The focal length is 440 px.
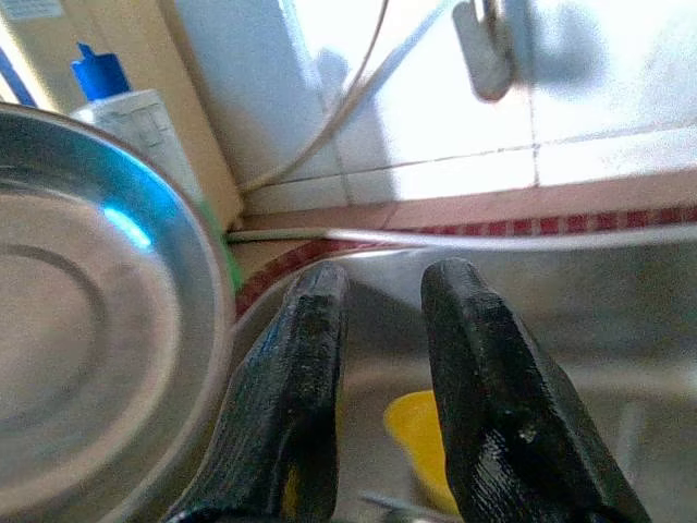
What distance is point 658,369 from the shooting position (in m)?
0.315

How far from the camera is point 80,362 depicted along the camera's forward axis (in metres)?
0.169

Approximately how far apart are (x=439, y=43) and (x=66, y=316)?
320 millimetres

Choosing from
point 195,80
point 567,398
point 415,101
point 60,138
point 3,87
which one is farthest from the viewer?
point 195,80

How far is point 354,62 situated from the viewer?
1.246ft

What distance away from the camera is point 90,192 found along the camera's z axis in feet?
0.606

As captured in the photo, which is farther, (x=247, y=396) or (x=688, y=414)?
(x=688, y=414)

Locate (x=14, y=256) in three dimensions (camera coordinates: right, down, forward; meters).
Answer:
(-0.132, 0.000, 0.172)

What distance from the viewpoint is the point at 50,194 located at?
7.15 inches

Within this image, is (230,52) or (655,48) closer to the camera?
(655,48)

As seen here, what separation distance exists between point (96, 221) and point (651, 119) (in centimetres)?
37.0

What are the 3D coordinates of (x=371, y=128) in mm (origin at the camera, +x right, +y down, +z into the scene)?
(22, -119, 403)

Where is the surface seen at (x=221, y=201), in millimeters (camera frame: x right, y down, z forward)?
(-129, -57, 446)

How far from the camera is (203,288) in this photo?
0.174m

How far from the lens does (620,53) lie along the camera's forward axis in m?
0.310

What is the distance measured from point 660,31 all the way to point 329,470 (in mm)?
367

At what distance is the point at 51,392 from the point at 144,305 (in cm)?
4.4

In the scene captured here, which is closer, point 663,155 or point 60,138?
point 60,138

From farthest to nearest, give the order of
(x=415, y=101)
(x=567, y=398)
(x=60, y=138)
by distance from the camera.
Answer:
(x=415, y=101) → (x=60, y=138) → (x=567, y=398)

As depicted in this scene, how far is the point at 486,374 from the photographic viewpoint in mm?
63

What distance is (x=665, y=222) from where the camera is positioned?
280 mm

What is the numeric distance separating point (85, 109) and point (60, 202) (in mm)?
142

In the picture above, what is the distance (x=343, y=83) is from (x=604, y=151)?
225 millimetres
